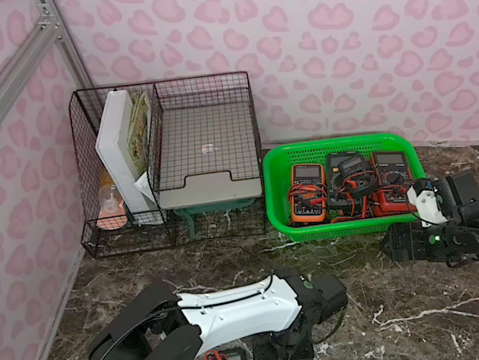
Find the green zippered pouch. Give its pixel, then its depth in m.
(209, 155), 0.934 m
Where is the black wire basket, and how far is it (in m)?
(139, 150), 0.976 m
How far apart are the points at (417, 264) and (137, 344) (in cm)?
67.3
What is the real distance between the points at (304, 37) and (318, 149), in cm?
27.0
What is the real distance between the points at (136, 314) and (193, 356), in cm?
8.0
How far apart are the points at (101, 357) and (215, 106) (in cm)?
78.9
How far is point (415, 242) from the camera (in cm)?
74.9
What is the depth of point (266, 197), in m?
1.00
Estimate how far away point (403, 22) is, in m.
0.99
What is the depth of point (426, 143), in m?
1.27
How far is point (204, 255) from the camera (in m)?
1.02
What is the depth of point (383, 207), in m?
0.99
